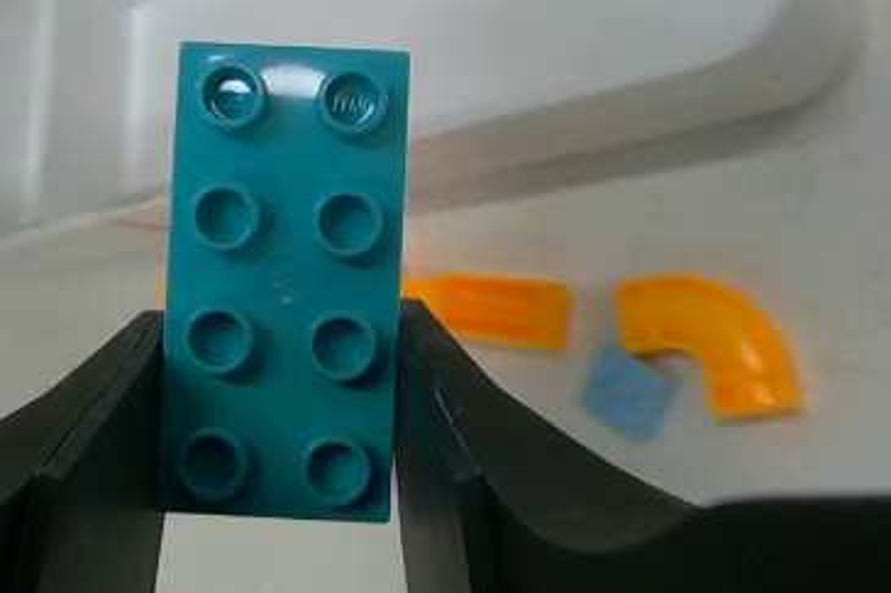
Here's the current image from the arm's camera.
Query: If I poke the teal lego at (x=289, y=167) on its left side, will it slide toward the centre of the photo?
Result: Yes
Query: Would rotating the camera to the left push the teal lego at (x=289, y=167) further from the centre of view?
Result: No
